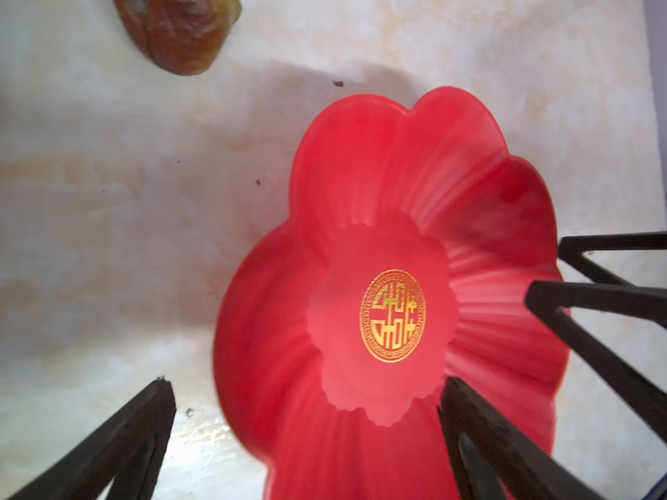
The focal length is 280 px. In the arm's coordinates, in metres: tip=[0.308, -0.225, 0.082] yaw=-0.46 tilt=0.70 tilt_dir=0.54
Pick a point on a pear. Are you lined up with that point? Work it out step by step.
Pear: pixel (177, 27)
Spot straight below the gripper: (251, 346)
Gap right in the image ≈ -0.044 m
Gap up in the image ≈ 0.136 m
Image right, in the arm's axes = (cos(yaw), sin(yaw)) = (cos(-0.46), sin(-0.46)) = (0.896, -0.444)
Image up, in the arm's axes = (-sin(yaw), cos(yaw)) = (0.444, 0.896)
Move = gap right * image right + gap up * image up = -0.044 * (0.896, -0.444) + 0.136 * (0.444, 0.896) = (0.021, 0.141) m
Goal = tip + move = (0.308, -0.225) + (0.021, 0.141) = (0.329, -0.084) m
Length of the move = sqrt(0.021^2 + 0.141^2) = 0.143 m
Lined up (within 0.02 m)? 0.143 >= 0.02, so no
